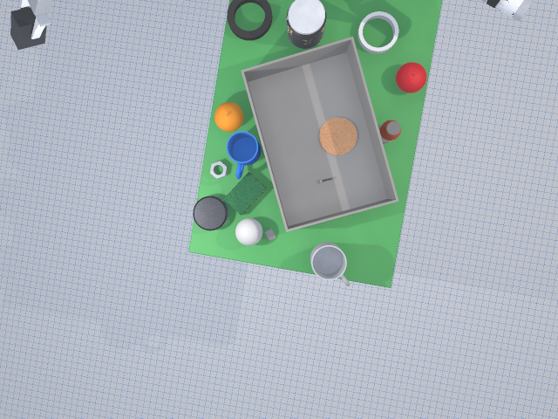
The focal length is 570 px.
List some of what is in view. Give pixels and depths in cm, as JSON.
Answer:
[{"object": "box", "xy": [24, 29], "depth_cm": 110.4}, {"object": "ball", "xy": [248, 231], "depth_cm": 134.2}, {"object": "bottle", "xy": [390, 131], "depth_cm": 126.9}]

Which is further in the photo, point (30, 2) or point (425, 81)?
point (425, 81)

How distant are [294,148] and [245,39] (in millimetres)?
294

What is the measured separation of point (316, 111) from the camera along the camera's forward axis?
4.569 feet

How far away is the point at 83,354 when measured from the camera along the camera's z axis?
2223mm

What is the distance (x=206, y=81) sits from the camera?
7.143 ft

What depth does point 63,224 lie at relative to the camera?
7.246 feet

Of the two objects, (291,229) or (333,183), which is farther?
(333,183)

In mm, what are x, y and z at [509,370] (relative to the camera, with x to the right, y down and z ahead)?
(865, 605, 2182)

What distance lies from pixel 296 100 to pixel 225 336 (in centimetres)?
114.3

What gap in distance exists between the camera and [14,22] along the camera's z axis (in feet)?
3.610

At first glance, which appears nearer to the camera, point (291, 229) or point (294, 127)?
point (291, 229)

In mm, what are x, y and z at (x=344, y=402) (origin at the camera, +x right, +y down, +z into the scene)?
(253, 745, 2202)

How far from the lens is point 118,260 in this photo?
2.207 metres

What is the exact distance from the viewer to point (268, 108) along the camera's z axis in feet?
4.578

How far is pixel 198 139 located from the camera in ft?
7.168

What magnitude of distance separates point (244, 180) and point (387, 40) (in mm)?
483

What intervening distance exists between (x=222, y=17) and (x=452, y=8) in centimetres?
86.2
